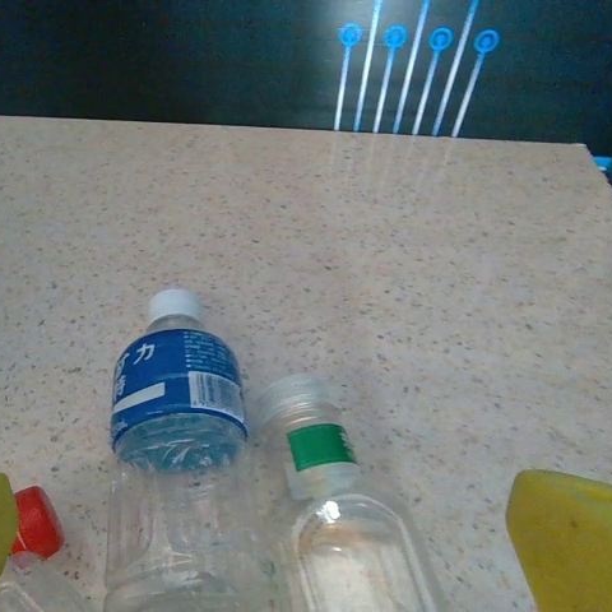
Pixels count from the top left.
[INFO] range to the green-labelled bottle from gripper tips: 13 cm
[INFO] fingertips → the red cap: 15 cm
